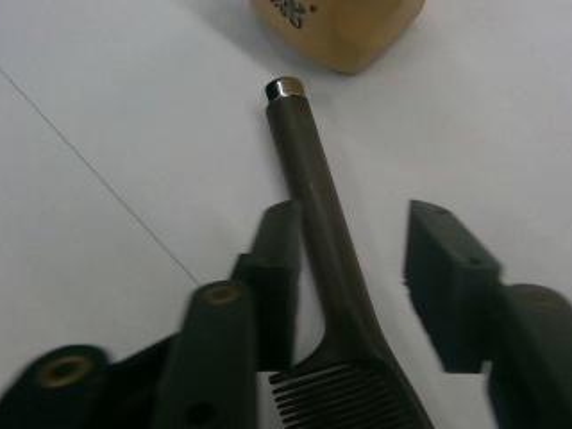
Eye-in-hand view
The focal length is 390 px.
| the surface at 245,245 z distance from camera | 166 mm |
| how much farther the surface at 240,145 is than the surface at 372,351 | 40 mm |
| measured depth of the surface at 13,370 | 164 mm |
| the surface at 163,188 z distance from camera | 177 mm |
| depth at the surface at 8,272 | 175 mm |
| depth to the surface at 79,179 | 183 mm |
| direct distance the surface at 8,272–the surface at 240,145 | 113 mm |
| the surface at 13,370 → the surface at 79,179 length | 82 mm |
